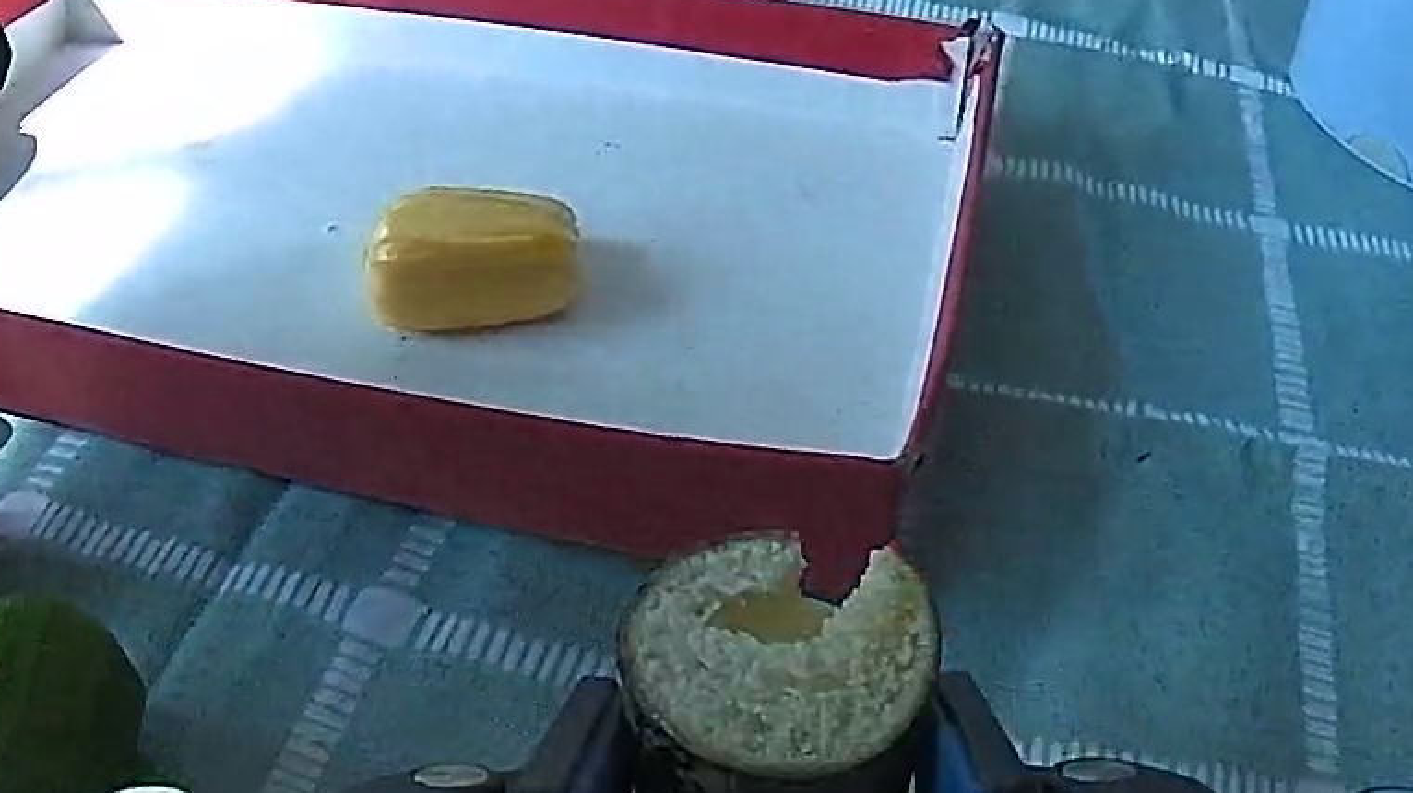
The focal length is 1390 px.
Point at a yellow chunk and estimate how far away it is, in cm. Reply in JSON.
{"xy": [451, 262], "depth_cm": 30.0}
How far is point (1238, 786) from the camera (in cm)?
23.1
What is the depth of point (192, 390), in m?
0.258
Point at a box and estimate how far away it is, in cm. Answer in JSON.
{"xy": [133, 255], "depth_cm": 32.7}
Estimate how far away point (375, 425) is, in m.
0.252
